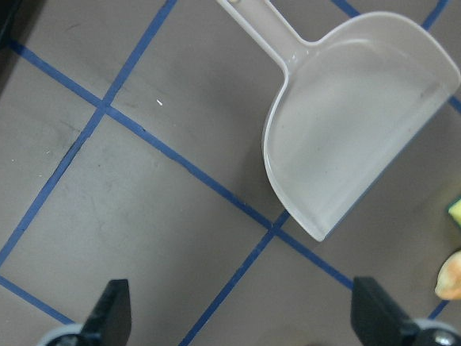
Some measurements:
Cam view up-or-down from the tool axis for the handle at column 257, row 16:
Up.
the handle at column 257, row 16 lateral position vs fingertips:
Right 1.1 inches.
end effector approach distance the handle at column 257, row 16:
11.0 inches.
